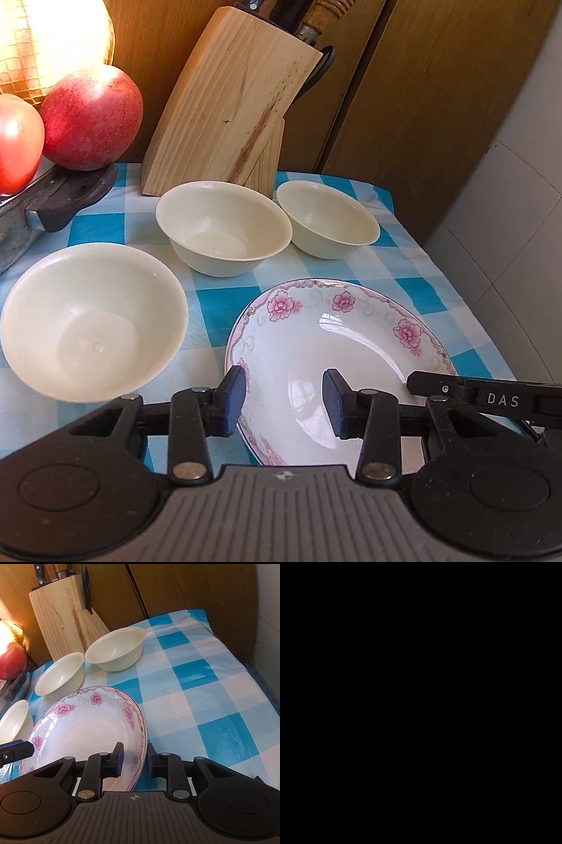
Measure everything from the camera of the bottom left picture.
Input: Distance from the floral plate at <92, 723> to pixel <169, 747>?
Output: ~9.6cm
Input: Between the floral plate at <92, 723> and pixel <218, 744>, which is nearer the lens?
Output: Pixel <218, 744>
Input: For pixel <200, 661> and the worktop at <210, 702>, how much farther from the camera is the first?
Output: ~5.1cm
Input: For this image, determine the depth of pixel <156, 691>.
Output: ~22.4cm
